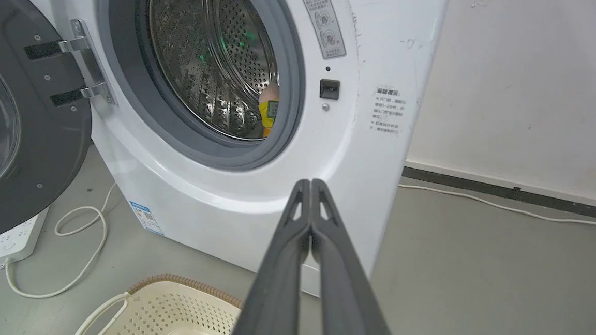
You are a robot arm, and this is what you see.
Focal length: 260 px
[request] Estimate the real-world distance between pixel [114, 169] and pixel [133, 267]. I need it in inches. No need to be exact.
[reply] 11 inches.
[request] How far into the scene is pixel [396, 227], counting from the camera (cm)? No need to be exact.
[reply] 73 centimetres.
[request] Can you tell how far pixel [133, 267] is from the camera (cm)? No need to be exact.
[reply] 65 centimetres.
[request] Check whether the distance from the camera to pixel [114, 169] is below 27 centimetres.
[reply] No.
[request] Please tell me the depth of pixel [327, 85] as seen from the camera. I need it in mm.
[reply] 288 millimetres.
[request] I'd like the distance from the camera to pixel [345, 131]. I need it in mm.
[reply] 307 millimetres.
